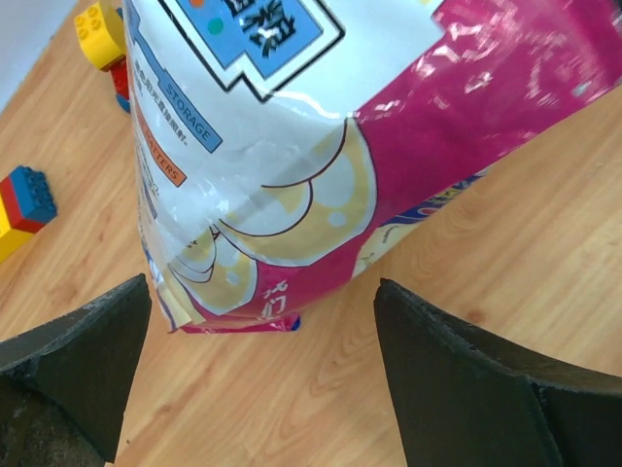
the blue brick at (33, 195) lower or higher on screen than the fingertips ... Higher
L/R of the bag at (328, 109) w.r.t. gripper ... Right
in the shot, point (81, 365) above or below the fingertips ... Below
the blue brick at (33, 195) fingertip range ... 407 millimetres
